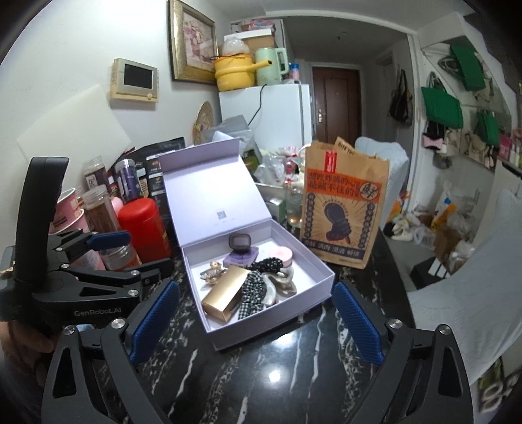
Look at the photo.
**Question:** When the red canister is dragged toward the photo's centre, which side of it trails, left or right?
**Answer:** left

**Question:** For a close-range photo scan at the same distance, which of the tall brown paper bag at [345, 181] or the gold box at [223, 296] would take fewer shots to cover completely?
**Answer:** the gold box

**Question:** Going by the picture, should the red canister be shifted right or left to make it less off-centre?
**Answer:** right

